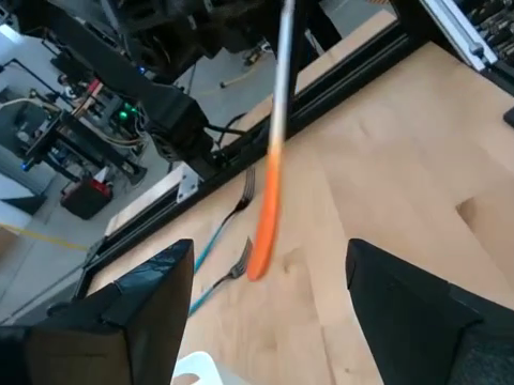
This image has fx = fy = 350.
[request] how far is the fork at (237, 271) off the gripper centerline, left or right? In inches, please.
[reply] 0.6in left
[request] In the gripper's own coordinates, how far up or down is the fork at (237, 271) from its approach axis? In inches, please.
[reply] 6.8in down
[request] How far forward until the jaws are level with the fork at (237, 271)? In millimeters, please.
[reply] 265mm
